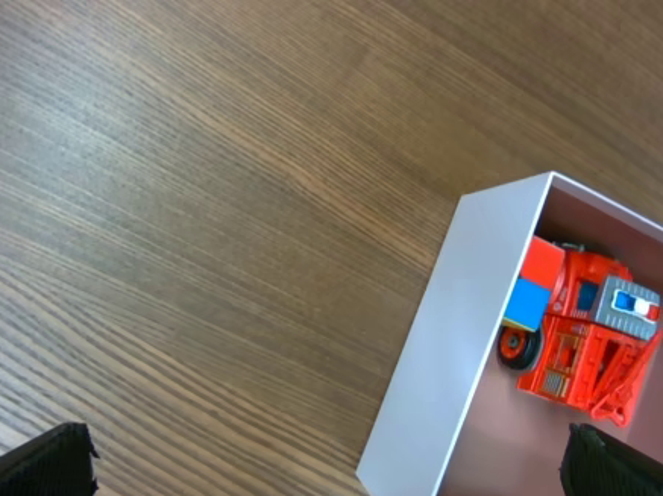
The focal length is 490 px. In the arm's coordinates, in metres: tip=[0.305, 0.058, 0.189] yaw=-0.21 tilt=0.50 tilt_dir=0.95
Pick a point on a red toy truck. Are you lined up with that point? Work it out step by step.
Red toy truck: pixel (583, 355)
Spot straight below the gripper: (257, 330)
Gap right in the picture ≈ 0.175 m
Gap up in the picture ≈ -0.011 m
Picture right, in the arm's axes = (cos(yaw), sin(yaw)) = (cos(-0.21), sin(-0.21)) = (0.978, -0.208)
Picture up, in the arm's axes = (-sin(yaw), cos(yaw)) = (0.208, 0.978)
Move = gap right × picture right + gap up × picture up = 0.175 × (0.978, -0.208) + (-0.011) × (0.208, 0.978) = (0.169, -0.047) m
Goal = tip + move = (0.305, 0.058) + (0.169, -0.047) = (0.474, 0.011) m
Length of the move = √(0.169² + (-0.047)²) = 0.175 m
Lined up (within 0.02 m)? 0.175 ≥ 0.02, so no
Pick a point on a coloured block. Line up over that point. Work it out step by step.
Coloured block: pixel (527, 308)
Spot straight below the gripper: (257, 330)
Gap right in the picture ≈ 0.149 m
Gap up in the picture ≈ 0.014 m
Picture right, in the arm's axes = (cos(yaw), sin(yaw)) = (cos(-0.21), sin(-0.21)) = (0.978, -0.208)
Picture up, in the arm's axes = (-sin(yaw), cos(yaw)) = (0.208, 0.978)
Move = gap right × picture right + gap up × picture up = 0.149 × (0.978, -0.208) + 0.014 × (0.208, 0.978) = (0.149, -0.017) m
Goal = tip + move = (0.305, 0.058) + (0.149, -0.017) = (0.454, 0.041) m
Length of the move = √(0.149² + (-0.017)²) = 0.150 m
Lined up already (within 0.02 m)? 0.150 ≥ 0.02, so no
